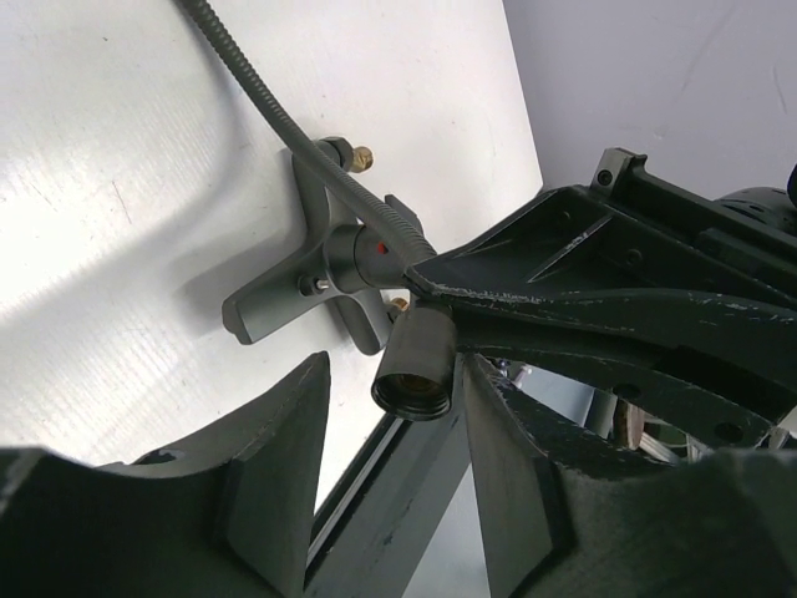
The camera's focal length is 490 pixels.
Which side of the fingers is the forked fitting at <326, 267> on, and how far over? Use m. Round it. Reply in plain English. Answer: Best guess: 0.05 metres left.
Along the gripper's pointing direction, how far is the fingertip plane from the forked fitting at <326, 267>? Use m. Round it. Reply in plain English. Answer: Close to 0.16 metres.
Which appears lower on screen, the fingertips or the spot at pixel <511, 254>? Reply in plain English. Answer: In the photo, the fingertips appear lower than the spot at pixel <511, 254>.
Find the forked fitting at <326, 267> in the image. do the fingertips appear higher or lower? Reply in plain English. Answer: The fingertips are lower in the image.
